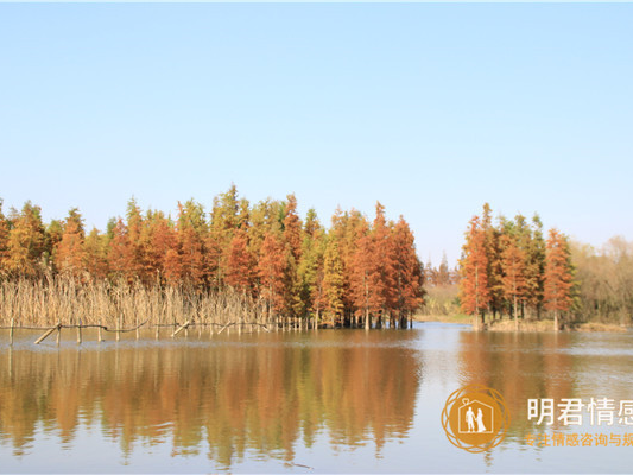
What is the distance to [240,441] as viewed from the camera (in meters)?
15.5

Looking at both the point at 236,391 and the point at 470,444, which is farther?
the point at 236,391

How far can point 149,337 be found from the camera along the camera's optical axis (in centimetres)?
4765

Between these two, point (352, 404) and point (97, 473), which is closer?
point (97, 473)

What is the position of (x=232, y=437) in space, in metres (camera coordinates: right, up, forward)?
(-2.01, -4.77, 15.84)

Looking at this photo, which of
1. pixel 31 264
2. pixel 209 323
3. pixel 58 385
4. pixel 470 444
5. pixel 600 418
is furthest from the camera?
pixel 31 264

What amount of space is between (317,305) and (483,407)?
5465cm

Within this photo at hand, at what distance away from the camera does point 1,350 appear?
3523cm

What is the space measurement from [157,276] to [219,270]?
7.31m

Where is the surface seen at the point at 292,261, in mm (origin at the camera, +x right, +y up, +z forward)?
(-2680, -2751, 74825)

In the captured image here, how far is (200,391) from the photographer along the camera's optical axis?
2277cm

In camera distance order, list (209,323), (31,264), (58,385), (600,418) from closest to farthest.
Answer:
(600,418), (58,385), (209,323), (31,264)

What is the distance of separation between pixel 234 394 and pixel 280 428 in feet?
17.8

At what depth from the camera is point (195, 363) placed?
31291 mm

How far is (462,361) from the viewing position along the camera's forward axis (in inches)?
1420

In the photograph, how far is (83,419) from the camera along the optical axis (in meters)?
17.7

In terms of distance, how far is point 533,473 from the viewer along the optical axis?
13.7 m

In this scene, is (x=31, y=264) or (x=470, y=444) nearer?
(x=470, y=444)

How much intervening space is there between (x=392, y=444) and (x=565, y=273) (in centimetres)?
6650

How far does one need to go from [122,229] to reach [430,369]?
46961 mm

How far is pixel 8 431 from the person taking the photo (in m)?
16.2

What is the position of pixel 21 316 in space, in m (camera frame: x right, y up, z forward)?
(-20.05, -5.38, 45.25)

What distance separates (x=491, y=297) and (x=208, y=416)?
63417 millimetres
